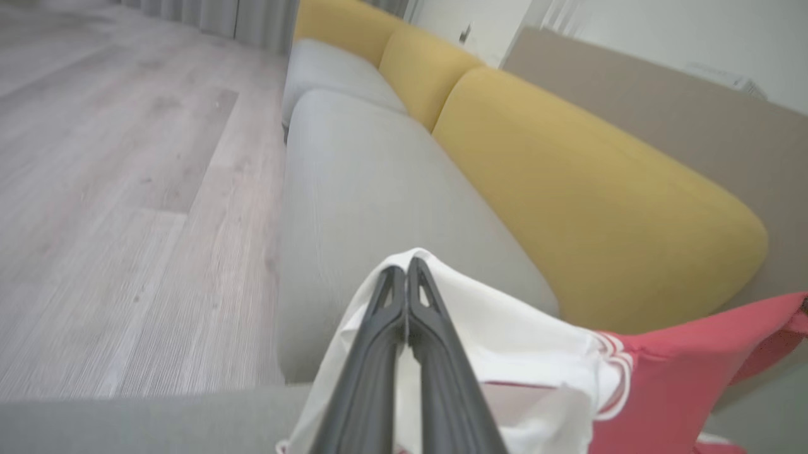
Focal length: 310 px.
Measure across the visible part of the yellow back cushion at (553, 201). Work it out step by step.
Actual size ≈ 113.8 cm
Edges: (433, 133), (726, 300)
Size in the image = √((726 - 433)² + (300 - 133)²) = 337 px
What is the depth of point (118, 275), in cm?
69.2
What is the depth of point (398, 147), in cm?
99.1
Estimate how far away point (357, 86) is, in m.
1.454
